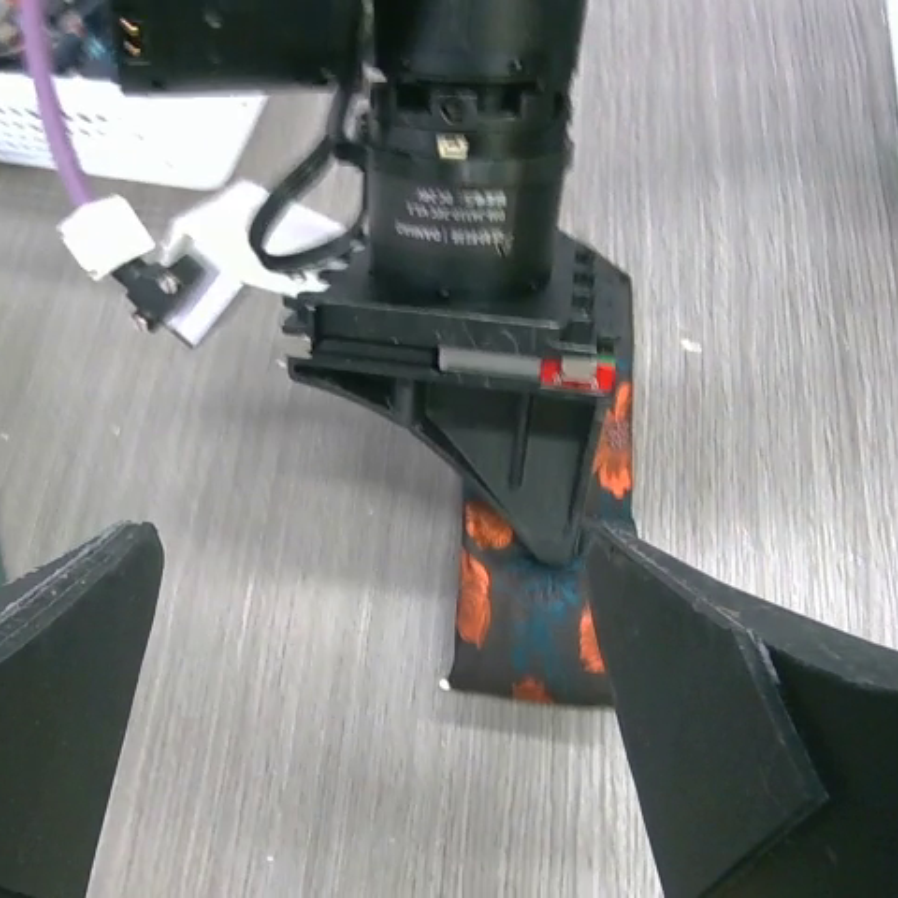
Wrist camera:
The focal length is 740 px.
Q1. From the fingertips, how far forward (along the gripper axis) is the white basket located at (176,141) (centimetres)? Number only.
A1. 27.1

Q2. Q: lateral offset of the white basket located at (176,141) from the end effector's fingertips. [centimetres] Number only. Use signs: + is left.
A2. 10.0

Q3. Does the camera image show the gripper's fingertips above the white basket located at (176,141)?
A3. no

